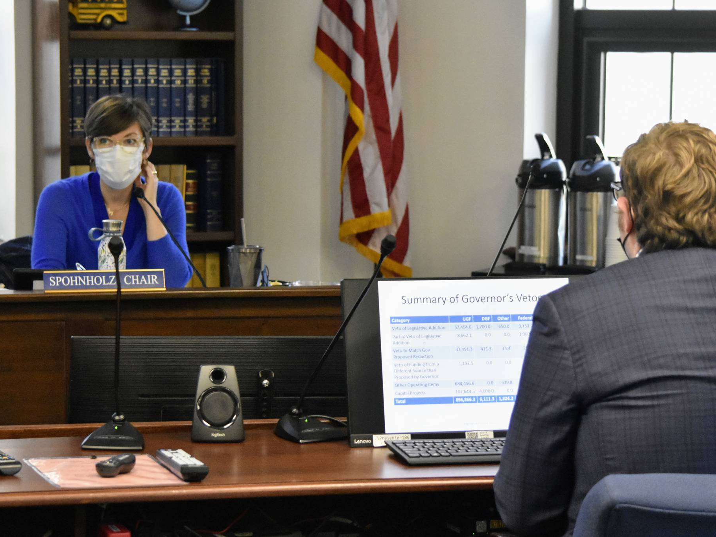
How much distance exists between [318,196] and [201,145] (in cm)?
57

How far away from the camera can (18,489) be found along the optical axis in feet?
8.55

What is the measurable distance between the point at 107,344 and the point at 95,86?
3887 mm

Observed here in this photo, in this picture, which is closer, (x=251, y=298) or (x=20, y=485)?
(x=20, y=485)

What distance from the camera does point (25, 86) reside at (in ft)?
24.0

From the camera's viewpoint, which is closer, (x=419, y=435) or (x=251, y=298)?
(x=419, y=435)

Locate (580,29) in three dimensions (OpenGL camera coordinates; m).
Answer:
(0.92, 0.99, -7.67)

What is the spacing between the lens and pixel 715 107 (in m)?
7.62

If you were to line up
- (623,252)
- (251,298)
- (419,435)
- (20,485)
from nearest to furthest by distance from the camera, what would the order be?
(20,485) < (419,435) < (251,298) < (623,252)

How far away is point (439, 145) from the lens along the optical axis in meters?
7.44

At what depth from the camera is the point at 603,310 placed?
2.38m

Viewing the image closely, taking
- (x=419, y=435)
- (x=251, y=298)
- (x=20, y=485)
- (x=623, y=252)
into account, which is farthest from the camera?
(x=623, y=252)

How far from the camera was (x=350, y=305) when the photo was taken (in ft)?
11.0

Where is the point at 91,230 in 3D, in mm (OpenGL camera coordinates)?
(-738, 105, -5108)

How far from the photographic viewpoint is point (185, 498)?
8.60 ft

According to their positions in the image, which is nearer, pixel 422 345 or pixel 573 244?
pixel 422 345

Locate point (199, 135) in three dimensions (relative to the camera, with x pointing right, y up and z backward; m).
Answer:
(-0.63, 0.53, -7.37)

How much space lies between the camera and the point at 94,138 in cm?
531

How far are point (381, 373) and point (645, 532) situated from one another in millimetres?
1391

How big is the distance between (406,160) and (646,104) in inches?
42.3

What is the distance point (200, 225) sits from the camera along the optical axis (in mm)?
7428

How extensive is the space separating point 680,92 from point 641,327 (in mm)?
5430

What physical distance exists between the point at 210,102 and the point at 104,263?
266cm
